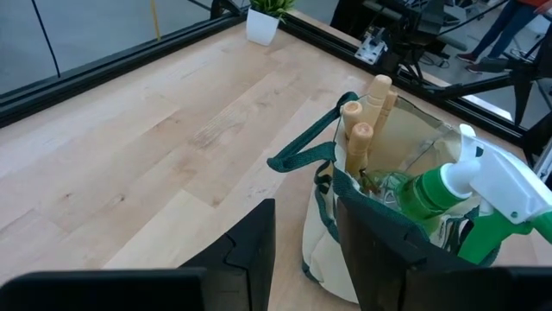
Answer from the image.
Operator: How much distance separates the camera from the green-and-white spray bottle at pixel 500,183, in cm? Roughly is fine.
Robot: 17
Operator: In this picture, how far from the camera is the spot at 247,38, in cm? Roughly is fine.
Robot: 63
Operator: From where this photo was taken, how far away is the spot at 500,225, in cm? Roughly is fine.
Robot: 16
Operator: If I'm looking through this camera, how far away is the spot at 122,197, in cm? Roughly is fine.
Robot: 30
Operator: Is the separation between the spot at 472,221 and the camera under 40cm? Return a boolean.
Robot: true
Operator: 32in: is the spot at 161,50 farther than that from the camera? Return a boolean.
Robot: false
